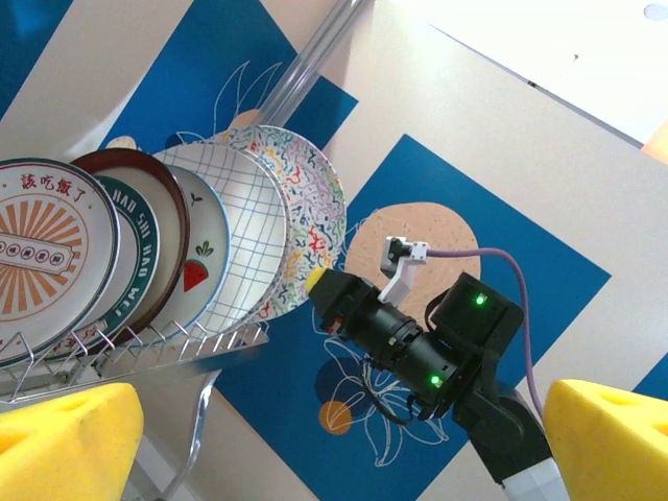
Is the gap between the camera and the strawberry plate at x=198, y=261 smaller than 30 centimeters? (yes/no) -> No.
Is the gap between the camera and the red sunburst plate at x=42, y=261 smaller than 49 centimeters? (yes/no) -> Yes.
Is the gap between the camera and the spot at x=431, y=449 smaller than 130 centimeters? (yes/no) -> Yes.
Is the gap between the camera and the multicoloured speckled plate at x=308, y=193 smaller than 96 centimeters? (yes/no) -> Yes.
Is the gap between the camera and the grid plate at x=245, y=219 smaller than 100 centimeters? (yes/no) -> Yes.
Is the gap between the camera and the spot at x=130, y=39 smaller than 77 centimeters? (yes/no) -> Yes.
